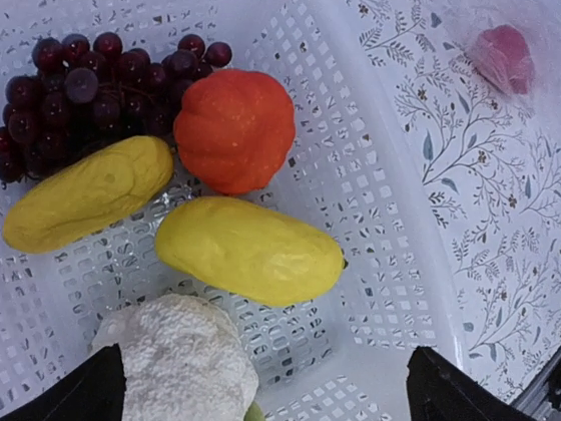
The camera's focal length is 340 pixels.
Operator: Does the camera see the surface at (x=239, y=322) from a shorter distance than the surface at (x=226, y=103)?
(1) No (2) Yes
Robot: 1
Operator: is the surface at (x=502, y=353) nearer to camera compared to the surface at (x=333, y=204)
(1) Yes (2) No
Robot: 2
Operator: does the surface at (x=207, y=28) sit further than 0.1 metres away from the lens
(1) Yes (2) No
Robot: 1
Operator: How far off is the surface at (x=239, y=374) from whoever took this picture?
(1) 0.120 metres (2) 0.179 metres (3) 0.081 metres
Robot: 2
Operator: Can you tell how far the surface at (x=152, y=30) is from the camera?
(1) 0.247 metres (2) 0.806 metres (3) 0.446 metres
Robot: 1
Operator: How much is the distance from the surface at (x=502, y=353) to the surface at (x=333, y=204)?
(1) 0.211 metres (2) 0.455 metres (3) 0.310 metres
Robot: 3
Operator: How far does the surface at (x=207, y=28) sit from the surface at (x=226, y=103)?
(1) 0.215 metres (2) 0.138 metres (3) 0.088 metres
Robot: 2
